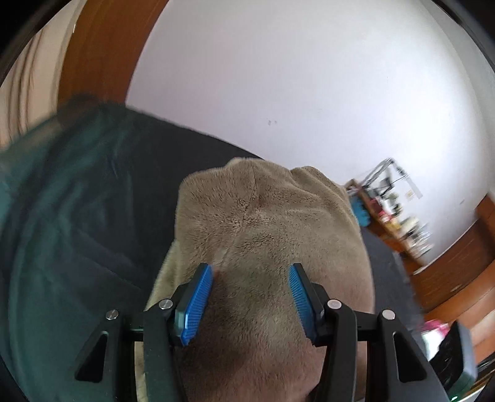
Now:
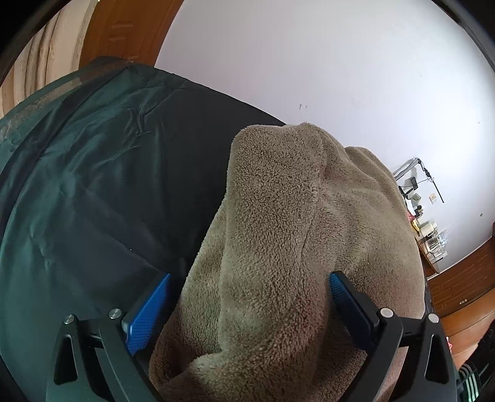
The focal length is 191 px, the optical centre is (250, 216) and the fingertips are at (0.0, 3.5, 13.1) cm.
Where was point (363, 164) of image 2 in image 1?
[308, 183]
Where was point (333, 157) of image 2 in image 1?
[266, 187]
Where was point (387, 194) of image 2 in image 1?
[330, 208]
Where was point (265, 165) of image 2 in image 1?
[198, 208]
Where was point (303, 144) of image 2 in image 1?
[234, 183]
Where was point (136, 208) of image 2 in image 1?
[118, 243]
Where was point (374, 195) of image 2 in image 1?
[311, 213]
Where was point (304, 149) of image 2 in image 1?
[234, 188]
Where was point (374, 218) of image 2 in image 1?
[305, 235]
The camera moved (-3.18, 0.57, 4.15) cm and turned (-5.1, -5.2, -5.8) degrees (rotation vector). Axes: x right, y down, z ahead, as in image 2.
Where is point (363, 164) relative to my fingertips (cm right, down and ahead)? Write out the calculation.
Match in image 1: (308, 183)
Lens distortion: too large to triangulate
Depth ≈ 15.8 cm
Right of the camera ≈ 11.1 cm
Down from the camera ≈ -5.1 cm
From the fingertips = (right, down, depth) − fingertips = (11.1, -5.1, 15.8) − (0.0, 3.5, 13.1) = (11.1, -8.6, 2.7) cm
Is that point where the fingertips would close? no
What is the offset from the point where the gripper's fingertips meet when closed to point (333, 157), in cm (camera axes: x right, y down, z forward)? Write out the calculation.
Match in image 1: (266, 187)
Lens distortion: too large to triangulate
Depth ≈ 13.5 cm
Right of the camera ≈ 6.5 cm
Down from the camera ≈ -4.6 cm
From the fingertips = (right, down, depth) − fingertips = (6.5, -4.6, 13.5) − (0.0, 3.5, 13.1) = (6.5, -8.1, 0.4) cm
Is that point where the fingertips would close? no
